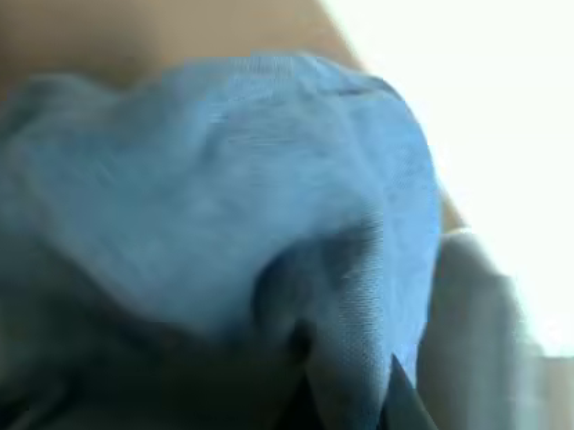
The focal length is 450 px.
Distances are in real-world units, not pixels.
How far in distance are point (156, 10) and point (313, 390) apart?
247mm

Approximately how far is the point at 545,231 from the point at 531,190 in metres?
0.118

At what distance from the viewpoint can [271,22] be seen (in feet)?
1.140

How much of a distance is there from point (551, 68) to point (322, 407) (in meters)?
0.516

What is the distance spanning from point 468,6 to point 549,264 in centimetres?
54.7

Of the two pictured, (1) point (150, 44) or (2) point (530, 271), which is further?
(2) point (530, 271)

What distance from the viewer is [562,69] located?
17.98 inches

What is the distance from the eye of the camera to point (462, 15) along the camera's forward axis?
43.5 cm

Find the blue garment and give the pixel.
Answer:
[228,217]

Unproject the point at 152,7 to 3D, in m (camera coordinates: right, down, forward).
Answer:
(-0.073, -0.115, 0.259)

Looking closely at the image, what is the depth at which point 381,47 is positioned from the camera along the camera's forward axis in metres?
0.489

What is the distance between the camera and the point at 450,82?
1.650ft

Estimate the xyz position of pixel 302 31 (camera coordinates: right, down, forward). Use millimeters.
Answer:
(14, -156, 381)

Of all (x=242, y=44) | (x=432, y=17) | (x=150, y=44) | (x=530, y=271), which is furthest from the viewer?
(x=530, y=271)

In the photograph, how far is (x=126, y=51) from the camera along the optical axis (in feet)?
0.792

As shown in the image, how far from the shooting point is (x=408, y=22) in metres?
0.457

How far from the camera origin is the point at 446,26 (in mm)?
449

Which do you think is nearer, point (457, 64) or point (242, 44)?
point (242, 44)
